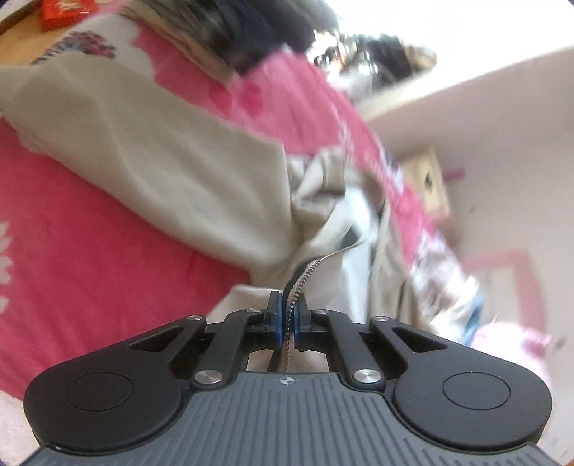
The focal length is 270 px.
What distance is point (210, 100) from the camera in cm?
31.6

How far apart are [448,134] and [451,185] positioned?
0.364m

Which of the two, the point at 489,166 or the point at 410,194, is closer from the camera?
the point at 410,194

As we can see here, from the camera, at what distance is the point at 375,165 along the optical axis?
2.375 ft

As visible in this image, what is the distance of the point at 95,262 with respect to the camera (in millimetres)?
174

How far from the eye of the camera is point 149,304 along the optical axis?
20.3 cm

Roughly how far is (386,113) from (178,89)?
1.641 metres

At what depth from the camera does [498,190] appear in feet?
4.760

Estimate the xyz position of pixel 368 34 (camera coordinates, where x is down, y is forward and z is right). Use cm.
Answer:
(-151.3, 153.3, 60.1)

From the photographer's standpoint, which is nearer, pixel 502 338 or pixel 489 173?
pixel 502 338

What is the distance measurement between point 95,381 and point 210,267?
0.218 metres

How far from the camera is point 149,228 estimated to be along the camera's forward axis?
0.725ft

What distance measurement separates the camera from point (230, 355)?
0.068m

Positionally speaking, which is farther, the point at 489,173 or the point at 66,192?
the point at 489,173

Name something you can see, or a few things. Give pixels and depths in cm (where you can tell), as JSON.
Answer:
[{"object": "beige jacket", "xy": [172, 161], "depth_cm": 24.7}, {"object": "pink bedspread", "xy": [89, 251], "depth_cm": 17.2}, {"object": "red box", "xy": [62, 11]}]

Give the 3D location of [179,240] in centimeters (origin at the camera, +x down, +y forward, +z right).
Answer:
(0.6, 24.2, -10.7)

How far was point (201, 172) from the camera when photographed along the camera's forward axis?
26.9 cm

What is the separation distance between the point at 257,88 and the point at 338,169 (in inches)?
8.12
